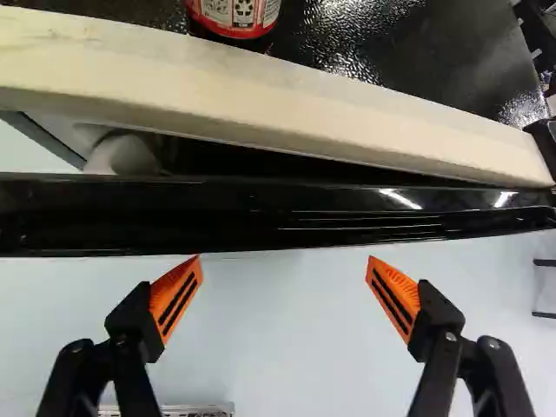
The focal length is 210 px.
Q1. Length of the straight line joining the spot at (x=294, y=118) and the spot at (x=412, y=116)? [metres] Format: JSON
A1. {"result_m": 0.09}

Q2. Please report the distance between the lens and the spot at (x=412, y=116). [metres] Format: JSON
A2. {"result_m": 0.16}

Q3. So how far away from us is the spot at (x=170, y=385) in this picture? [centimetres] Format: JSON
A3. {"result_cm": 73}

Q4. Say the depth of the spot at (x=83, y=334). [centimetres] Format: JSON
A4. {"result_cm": 69}

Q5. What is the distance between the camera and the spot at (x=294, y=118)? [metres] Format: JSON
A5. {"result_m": 0.13}

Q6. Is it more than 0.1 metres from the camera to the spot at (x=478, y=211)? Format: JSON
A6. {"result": true}

